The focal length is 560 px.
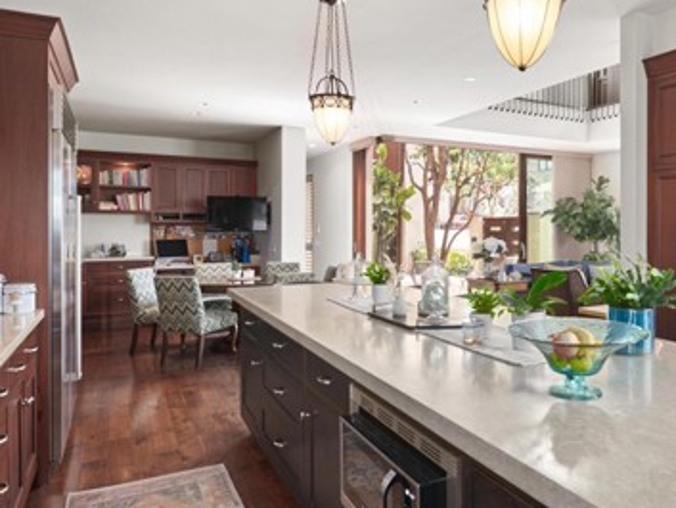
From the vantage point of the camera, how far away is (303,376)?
8.07 feet

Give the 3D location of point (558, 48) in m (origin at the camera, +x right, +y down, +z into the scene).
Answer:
(1.70, -1.58, 4.07)

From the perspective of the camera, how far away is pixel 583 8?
3333 millimetres

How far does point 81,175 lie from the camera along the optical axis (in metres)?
8.37

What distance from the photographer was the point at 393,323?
8.22 feet

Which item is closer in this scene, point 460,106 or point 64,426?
point 64,426

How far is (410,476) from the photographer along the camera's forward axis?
138 cm

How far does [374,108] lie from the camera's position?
638cm

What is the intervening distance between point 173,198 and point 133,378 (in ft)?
12.8

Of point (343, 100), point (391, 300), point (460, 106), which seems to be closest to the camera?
point (391, 300)

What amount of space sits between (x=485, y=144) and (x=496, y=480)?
8.17 m

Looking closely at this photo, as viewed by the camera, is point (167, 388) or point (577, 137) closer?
point (167, 388)

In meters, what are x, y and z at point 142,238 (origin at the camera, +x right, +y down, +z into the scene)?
(-2.80, -0.24, 8.93)

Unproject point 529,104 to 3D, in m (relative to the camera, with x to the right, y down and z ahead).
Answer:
(2.91, -2.25, 8.07)

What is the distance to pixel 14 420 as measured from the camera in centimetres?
260

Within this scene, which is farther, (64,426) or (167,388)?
(167,388)

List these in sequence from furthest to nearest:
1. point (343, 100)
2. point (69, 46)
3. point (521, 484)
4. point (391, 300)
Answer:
point (69, 46), point (343, 100), point (391, 300), point (521, 484)

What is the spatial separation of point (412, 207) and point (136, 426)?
6.51m

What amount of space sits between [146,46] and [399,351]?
11.7ft

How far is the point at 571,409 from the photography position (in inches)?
48.6

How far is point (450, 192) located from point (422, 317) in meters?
7.36

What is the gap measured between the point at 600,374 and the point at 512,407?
16.4 inches

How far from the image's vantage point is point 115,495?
3074 mm
